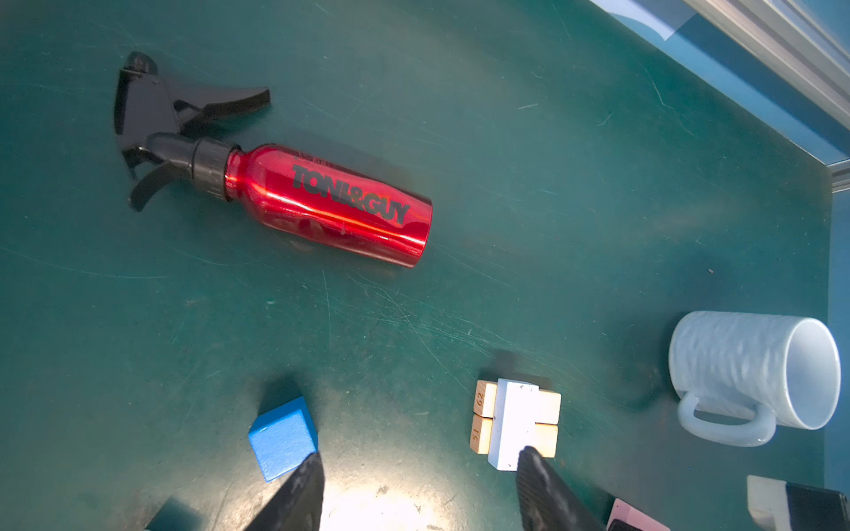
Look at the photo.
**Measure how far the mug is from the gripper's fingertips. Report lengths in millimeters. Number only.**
330

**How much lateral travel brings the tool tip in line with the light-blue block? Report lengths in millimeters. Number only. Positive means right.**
-78

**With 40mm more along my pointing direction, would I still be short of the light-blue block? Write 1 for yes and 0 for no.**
1

